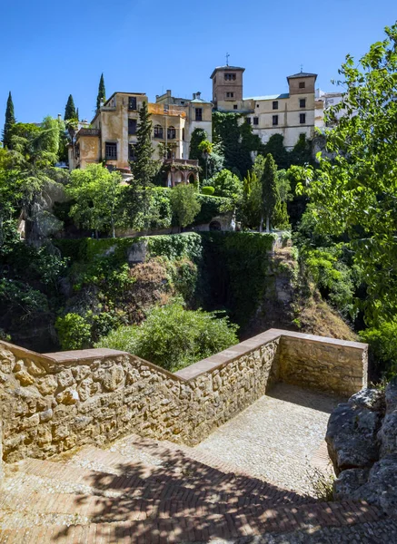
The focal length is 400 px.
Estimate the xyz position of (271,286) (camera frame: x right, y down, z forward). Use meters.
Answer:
(4.70, 0.97, 25.78)

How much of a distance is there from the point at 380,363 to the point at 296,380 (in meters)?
15.5

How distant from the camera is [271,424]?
251 inches

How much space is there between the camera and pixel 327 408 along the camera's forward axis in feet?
23.0

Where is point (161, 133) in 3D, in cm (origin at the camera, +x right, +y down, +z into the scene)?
(-375, -1396, 4019)

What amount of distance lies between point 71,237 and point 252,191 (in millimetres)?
14095

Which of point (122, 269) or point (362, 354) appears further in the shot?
point (122, 269)

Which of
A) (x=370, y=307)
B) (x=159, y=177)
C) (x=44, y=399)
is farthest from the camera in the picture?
(x=159, y=177)

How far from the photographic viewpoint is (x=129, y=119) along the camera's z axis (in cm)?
3859

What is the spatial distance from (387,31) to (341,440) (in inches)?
250

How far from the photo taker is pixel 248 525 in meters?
2.41

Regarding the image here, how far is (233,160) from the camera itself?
45656 millimetres

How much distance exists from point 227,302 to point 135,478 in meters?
24.6

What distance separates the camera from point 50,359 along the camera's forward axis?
3.73 metres

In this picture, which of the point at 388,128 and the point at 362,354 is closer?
the point at 388,128

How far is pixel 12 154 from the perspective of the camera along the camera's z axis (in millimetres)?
29453

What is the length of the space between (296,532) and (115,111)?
40.5m

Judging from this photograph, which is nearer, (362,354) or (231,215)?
(362,354)

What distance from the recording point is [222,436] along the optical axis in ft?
19.6

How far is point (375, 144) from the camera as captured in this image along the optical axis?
20.9 ft

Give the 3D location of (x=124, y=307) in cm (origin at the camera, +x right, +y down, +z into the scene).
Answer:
(-419, 204, 2273)

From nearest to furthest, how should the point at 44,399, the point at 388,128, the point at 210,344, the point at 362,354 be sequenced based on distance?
the point at 44,399
the point at 388,128
the point at 362,354
the point at 210,344

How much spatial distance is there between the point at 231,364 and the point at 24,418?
141 inches
